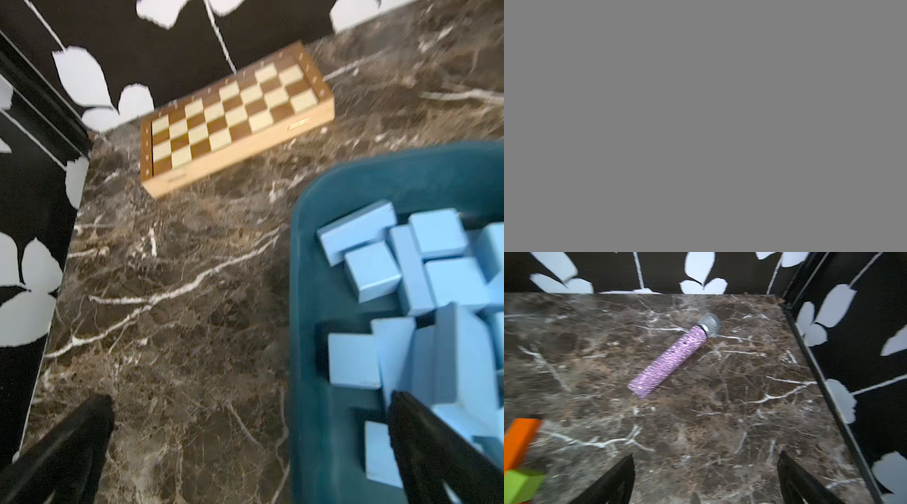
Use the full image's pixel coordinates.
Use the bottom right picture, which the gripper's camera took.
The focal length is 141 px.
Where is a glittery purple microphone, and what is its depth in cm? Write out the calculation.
Position in the image: (669, 361)
Endpoints: (634, 393), (718, 318)
Size in pixels = √((718 - 634)² + (393 - 318)²) = 113 px
Physical size ≈ 22.5 cm
Depth = focal length · physical size / size in pixels = 141 · 22.5 / 113 = 28.1 cm
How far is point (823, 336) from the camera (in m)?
0.376
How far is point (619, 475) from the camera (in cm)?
7.9
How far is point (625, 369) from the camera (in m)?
0.288
